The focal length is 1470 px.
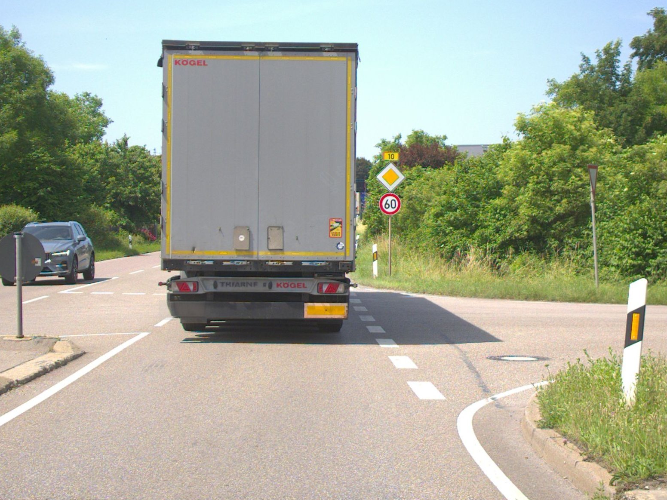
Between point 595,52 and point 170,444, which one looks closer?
point 170,444

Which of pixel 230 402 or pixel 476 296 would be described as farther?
pixel 476 296

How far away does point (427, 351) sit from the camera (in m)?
18.7

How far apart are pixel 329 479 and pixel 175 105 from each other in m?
10.5

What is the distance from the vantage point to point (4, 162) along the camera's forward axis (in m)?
68.2

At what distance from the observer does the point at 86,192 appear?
71014 millimetres

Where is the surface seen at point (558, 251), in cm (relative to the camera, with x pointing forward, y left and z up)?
(4288, -655, -4)

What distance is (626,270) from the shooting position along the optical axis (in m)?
38.9

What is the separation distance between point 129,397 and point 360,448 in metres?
3.66

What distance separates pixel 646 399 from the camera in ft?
32.2

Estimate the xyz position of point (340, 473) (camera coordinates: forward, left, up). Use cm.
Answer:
(915, -5, -138)

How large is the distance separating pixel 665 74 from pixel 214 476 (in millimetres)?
73408

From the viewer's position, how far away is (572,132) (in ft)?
141

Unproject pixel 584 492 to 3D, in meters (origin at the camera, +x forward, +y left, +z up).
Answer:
(8.57, -1.46, -1.40)

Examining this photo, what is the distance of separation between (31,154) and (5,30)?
593 centimetres

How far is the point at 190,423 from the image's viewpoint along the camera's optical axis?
11507 mm

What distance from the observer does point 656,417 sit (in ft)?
30.2

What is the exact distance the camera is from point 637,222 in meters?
38.4

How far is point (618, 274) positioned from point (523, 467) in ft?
97.9

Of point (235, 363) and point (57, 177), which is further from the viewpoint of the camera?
point (57, 177)

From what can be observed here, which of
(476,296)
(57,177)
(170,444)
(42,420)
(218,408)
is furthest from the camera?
(57,177)

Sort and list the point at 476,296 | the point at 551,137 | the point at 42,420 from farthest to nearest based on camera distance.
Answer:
the point at 551,137 → the point at 476,296 → the point at 42,420

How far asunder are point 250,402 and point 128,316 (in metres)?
12.5
